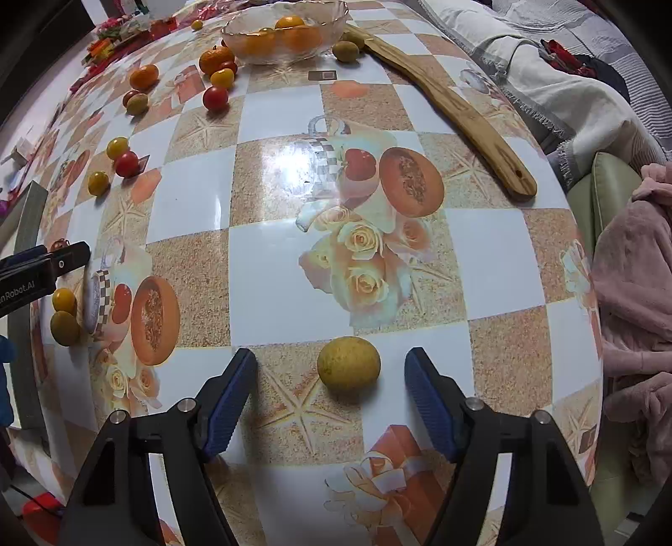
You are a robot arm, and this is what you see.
Judging by depth only, is point (202, 434) nearer to the viewer than the yellow-green lime @ (348, 365)?
yes

What's the range from the camera to the wooden spatula @ (458, 113)? (in centimetres) Reply in plain English.
14.4 cm, roughly.

How far is it from the wooden spatula @ (458, 113) over to the yellow-green lime @ (348, 365)? (in centimetres) Reply in plain English.
Just about 18.9 cm.

How far away from the viewer does point (114, 353) sit? (in centimetres) Reply in plain English.
12.1 cm from the camera.

how far is point (305, 412) from point (500, 278) in real life
(in centimetres) Reply in plain English.
About 13.0 cm.

Less than 20 cm between the lens and point (287, 471)?
yes

Guess how far point (305, 412) is from the lens. (in centimetres) Reply in plain English.
Maybe 11.5 cm.

what is distance of point (269, 484) to the camera
(in centimetres) Reply in plain English.
Approximately 10.6 cm.

